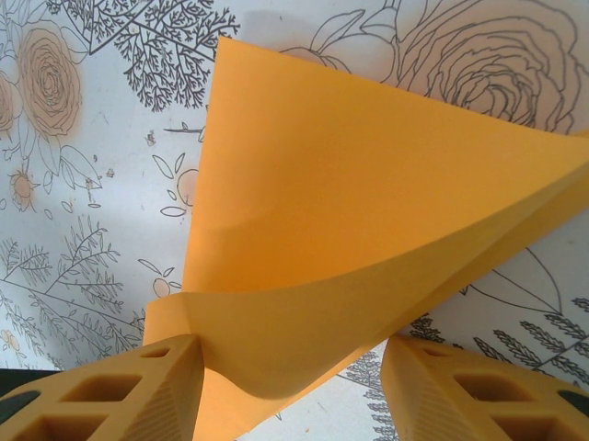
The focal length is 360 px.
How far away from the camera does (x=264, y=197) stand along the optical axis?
0.315 ft

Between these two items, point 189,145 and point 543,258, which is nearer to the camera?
point 543,258

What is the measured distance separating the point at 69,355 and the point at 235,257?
129mm

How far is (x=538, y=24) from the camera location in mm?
63

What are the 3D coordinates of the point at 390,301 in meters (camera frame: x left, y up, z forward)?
(-0.022, -0.019, 0.084)

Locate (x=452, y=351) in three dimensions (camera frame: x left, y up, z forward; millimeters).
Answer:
(-35, -29, 80)

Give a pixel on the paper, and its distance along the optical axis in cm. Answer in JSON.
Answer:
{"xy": [369, 211], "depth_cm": 8.3}

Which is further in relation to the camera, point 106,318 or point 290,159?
point 106,318

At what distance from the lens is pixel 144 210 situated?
0.125m

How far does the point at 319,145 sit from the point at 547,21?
4.8cm

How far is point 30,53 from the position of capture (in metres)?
0.136

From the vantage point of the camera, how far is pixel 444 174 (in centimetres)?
7.4

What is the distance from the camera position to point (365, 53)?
7.8 cm

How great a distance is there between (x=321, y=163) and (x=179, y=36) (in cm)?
5.7

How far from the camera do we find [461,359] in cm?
7.6

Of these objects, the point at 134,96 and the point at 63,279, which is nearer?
the point at 134,96

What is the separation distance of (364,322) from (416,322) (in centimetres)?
1.2

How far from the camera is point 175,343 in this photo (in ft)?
0.278
